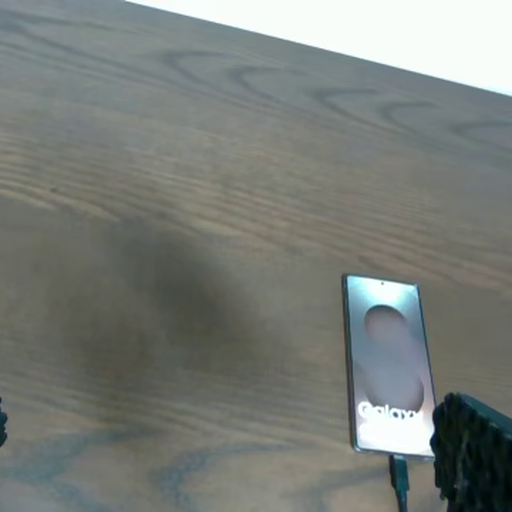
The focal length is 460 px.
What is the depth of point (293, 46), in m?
0.63
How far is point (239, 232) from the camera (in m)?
0.46
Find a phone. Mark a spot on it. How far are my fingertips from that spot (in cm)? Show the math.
Where the fingertips would meet: pixel (213, 419), depth ≈ 9.5 cm
Phone: pixel (390, 377), depth ≈ 40.3 cm
Ahead = object depth − fingertip depth = 40.3 − 9.5 = 30.8 cm
Right of the fingertips ≈ 15.1 cm
Down from the fingertips ≈ 7.3 cm
Distance = √(ahead² + right² + down²) = √(30.8² + 15.1² + 7.3²) = 35.1 cm
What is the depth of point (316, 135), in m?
0.55
